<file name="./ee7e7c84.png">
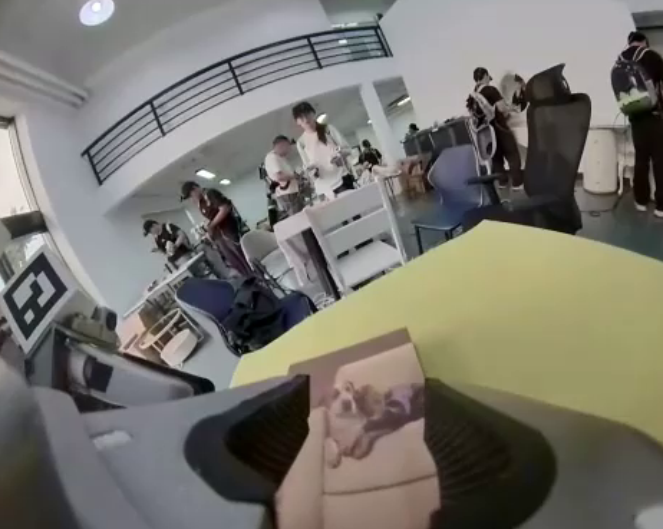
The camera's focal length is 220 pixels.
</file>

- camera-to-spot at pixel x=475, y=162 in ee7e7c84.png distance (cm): 109.4
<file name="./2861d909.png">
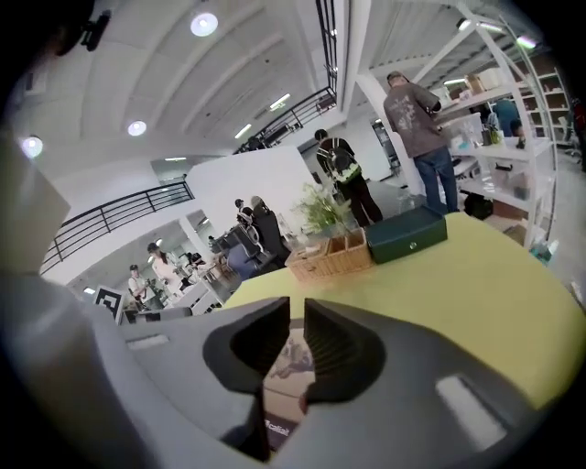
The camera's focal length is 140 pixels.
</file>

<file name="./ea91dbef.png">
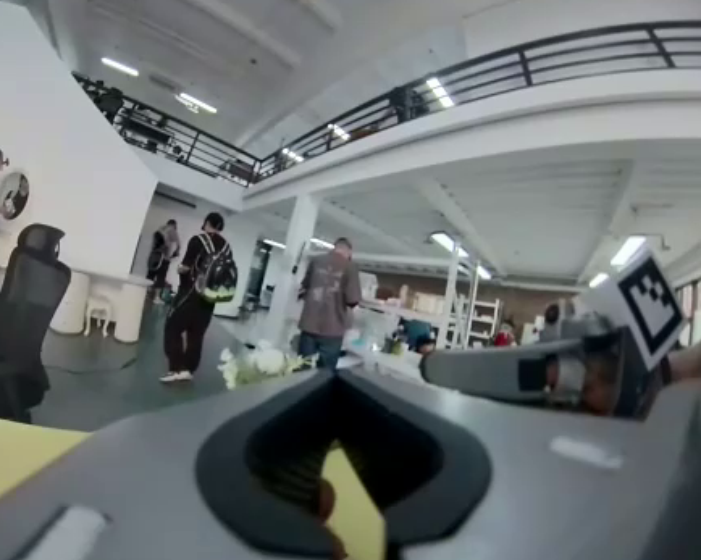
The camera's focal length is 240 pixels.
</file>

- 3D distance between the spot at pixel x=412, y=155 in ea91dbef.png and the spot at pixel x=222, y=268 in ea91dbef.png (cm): 195.3
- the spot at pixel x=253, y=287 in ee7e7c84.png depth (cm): 112.7
